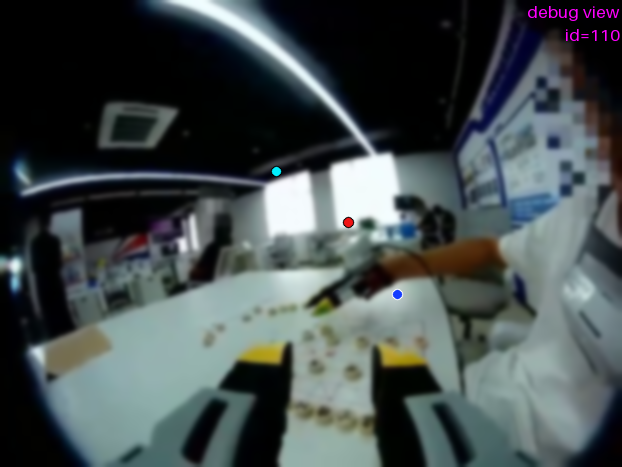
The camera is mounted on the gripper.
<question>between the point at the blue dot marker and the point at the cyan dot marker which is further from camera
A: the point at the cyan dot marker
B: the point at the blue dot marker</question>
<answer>A</answer>
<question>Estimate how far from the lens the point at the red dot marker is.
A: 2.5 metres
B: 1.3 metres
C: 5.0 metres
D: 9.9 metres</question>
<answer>C</answer>
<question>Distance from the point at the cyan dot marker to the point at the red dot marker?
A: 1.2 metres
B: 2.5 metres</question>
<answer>B</answer>
